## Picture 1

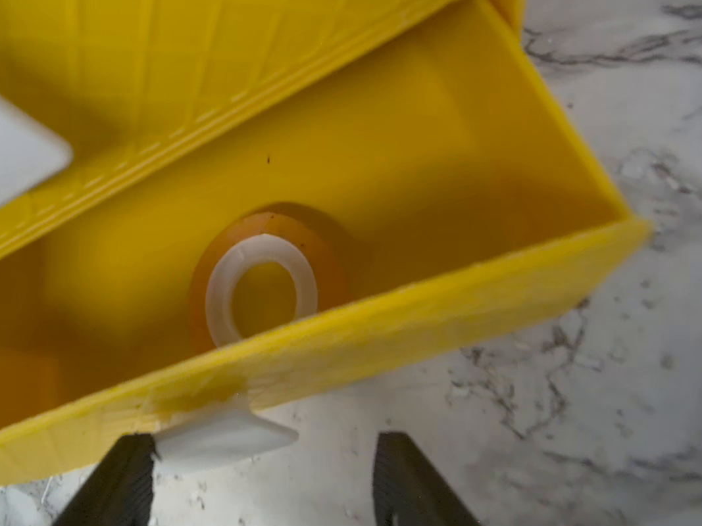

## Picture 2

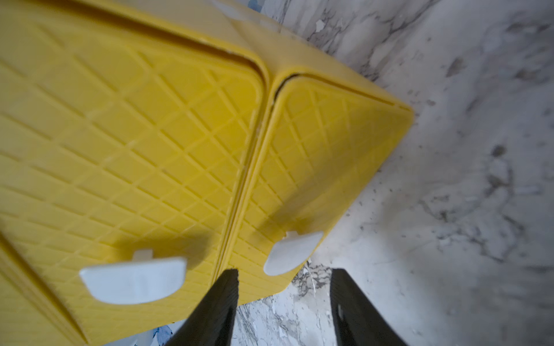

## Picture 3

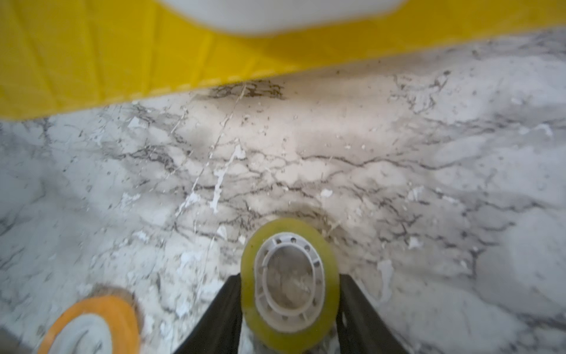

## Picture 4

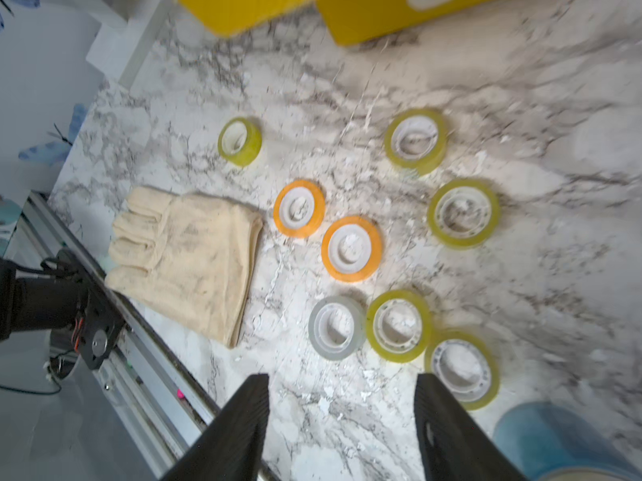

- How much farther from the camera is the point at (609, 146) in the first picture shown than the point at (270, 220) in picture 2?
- 4.6 cm.
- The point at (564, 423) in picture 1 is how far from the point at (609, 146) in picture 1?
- 7.2 cm.
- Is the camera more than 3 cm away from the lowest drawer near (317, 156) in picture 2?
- Yep.
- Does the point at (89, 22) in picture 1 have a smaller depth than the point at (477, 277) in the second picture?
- Yep.
